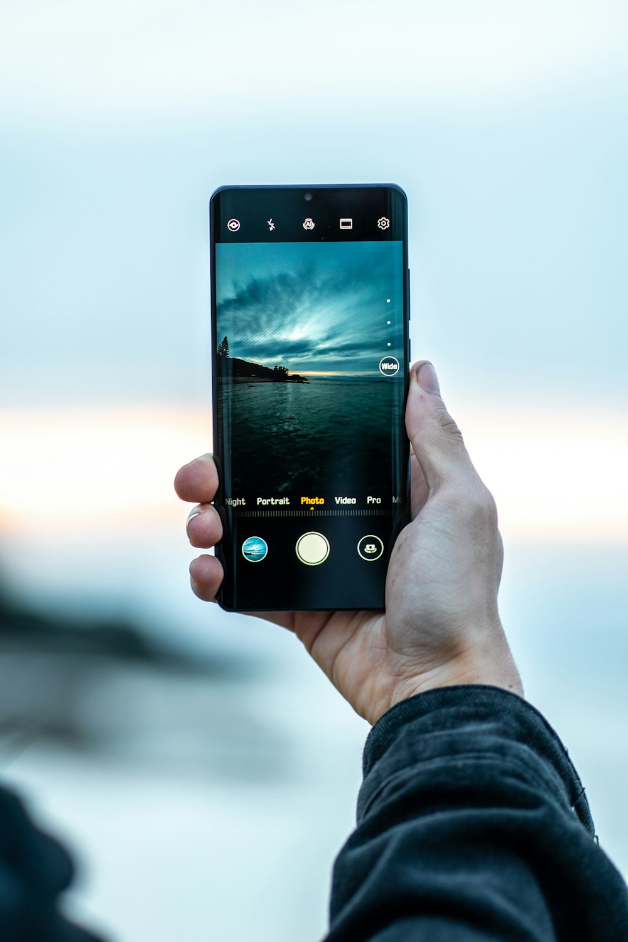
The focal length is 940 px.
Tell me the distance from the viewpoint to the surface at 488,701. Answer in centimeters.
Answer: I'd say 27.2 centimeters.
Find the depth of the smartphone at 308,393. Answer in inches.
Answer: Depth: 13.7 inches.
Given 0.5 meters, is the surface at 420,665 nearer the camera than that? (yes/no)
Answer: yes
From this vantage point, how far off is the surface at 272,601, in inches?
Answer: Approximately 13.7 inches.
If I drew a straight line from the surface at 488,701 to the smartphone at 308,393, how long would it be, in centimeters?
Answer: My estimate is 13.3 centimeters.
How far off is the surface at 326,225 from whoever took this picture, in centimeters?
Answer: Approximately 35.0 centimeters.
